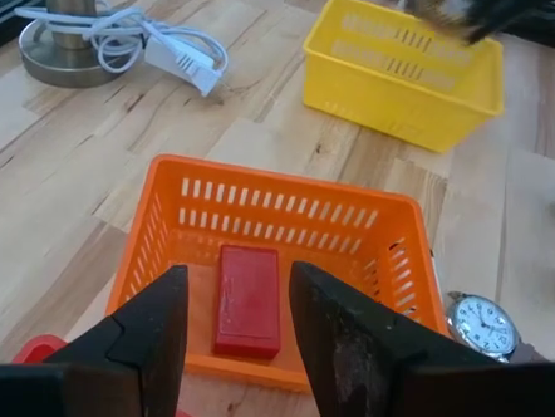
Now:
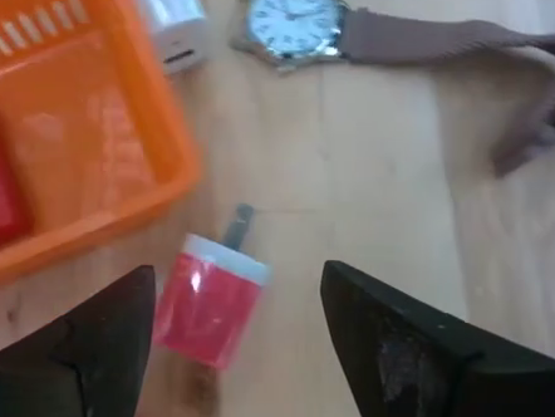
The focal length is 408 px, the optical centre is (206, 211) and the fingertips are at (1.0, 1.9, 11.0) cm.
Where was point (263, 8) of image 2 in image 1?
[465, 308]
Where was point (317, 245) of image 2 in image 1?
out of view
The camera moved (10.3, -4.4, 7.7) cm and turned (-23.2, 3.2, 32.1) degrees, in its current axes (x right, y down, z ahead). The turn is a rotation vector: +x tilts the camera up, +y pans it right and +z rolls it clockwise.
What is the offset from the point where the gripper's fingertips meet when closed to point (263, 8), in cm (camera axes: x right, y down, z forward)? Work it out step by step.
Same point in image 1: (465, 308)
Lens distortion: small
With the camera's turn undone = (465, 308) rotated by (23.2, -3.2, -32.1) degrees = (414, -2)
Parallax in x = 414 - 263 = 151 px
Pixels from centre = 414 - 206 = 208 px
Depth = (focal length * move right - pixels from centre * move ahead) / parallax = (408 * 10.3 - 208 * 7.7) / 151 = (4202.4 - 1601.6) / 151 = 2600.8 / 151 = 17.2 cm
Right of the camera = (x - centre x) * depth / focal length = (263 - 206) * 17.2 / 408 = 2.4 cm
Down from the camera = (y - centre y) * depth / focal length = (8 - 211) * 17.2 / 408 = -8.6 cm
Offset = (right, down, depth) - fingertips = (2.4, -8.6, 17.2) - (1.0, 1.9, 11.0) = (1.4, -10.5, 6.2) cm
Between the fingers? no
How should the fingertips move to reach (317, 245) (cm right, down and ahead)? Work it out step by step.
Same point in image 1: out of view, so can't triangulate
Estimated depth ≈ 15.1 cm
Right of the camera = (x - centre x) * depth / focal length = (317 - 206) * 15.1 / 408 = 4.1 cm
Down from the camera = (y - centre y) * depth / focal length = (245 - 211) * 15.1 / 408 = 1.3 cm
Offset = (right, down, depth) - fingertips = (4.1, 1.3, 15.1) - (1.0, 1.9, 11.0) = (3.1, -0.6, 4.1) cm
Between the fingers? no
